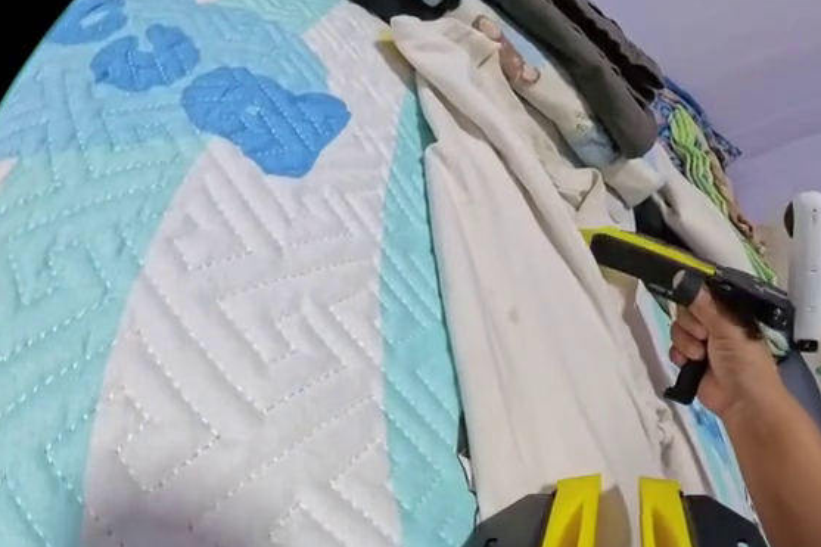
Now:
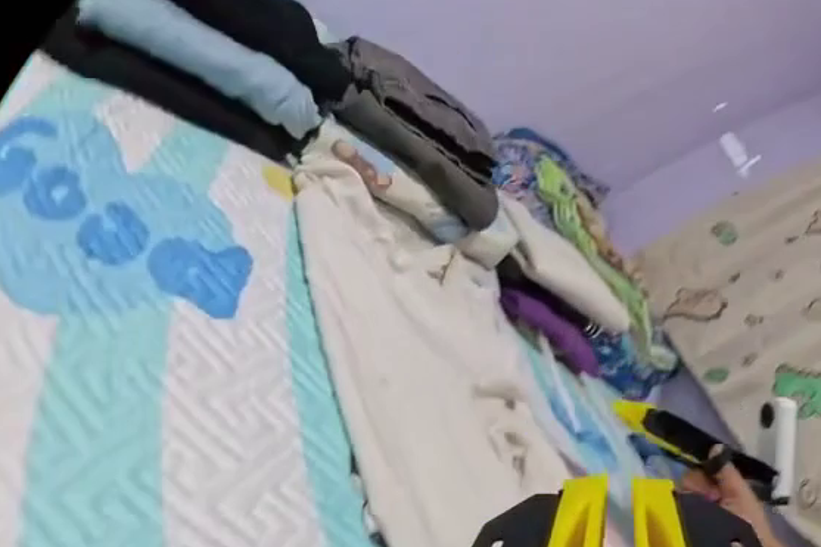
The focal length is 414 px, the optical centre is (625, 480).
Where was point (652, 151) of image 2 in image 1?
[790, 121]
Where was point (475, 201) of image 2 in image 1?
[633, 121]
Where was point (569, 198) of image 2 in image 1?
[702, 154]
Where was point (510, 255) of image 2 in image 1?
[652, 198]
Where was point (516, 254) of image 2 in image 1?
[658, 198]
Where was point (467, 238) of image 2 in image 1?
[614, 165]
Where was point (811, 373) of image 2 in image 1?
out of view
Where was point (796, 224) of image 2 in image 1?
out of view
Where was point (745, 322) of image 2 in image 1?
out of view
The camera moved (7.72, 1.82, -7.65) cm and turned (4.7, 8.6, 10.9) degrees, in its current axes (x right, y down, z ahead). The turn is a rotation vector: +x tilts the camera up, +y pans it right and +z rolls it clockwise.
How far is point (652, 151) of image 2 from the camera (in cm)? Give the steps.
In image 1: (790, 121)
Lens distortion: too large to triangulate
Depth by eye ≈ 147.7 cm
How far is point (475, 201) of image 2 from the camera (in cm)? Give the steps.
In image 1: (633, 121)
Lens distortion: too large to triangulate
Depth by eye ≈ 44.7 cm
